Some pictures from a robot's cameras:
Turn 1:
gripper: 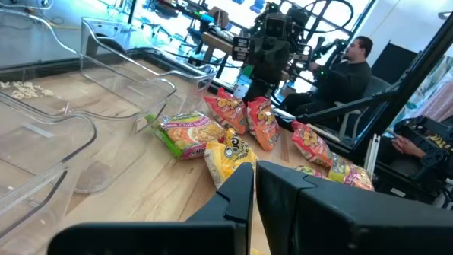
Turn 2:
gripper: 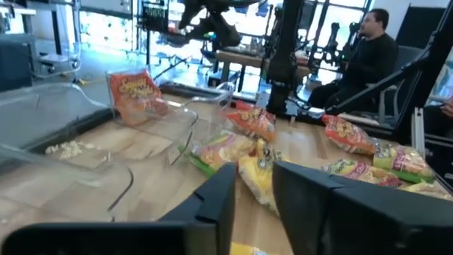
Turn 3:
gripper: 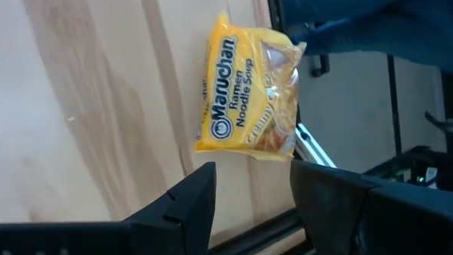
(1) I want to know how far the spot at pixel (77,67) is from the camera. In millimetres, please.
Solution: 208
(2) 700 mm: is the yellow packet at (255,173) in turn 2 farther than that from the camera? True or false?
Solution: False.
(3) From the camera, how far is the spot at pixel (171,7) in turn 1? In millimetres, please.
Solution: 3915
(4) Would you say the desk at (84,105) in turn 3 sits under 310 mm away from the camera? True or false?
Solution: True.
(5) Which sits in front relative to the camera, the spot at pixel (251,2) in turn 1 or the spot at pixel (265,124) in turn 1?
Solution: spot at pixel (265,124) in turn 1
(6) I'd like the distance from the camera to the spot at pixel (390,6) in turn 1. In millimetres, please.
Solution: 3665
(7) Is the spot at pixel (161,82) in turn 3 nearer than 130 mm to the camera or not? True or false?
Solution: False.
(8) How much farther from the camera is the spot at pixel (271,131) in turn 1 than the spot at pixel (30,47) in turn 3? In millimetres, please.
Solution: 394
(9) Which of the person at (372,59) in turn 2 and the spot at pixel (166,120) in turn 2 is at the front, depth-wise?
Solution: spot at pixel (166,120) in turn 2
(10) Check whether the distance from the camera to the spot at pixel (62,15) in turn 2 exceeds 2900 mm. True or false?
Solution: True.
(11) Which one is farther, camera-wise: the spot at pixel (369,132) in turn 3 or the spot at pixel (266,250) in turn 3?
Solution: spot at pixel (369,132) in turn 3
